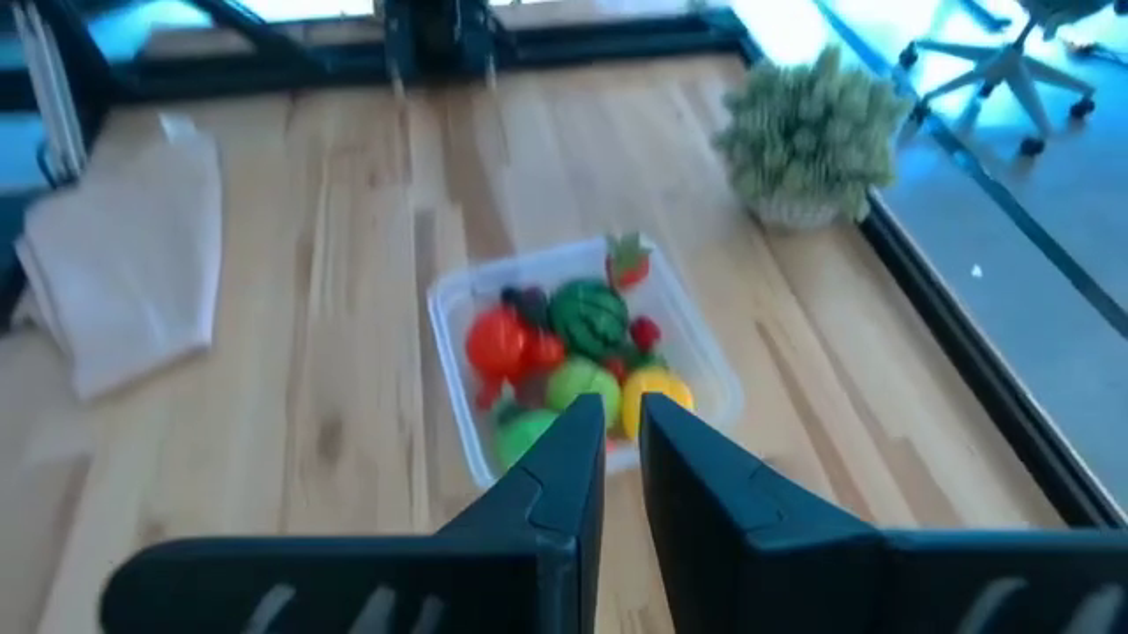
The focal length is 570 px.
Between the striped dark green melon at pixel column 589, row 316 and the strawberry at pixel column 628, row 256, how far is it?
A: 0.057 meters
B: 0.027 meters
A
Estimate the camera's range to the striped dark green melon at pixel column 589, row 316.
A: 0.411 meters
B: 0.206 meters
A
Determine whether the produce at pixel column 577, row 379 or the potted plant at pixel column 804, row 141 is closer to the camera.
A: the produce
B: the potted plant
A
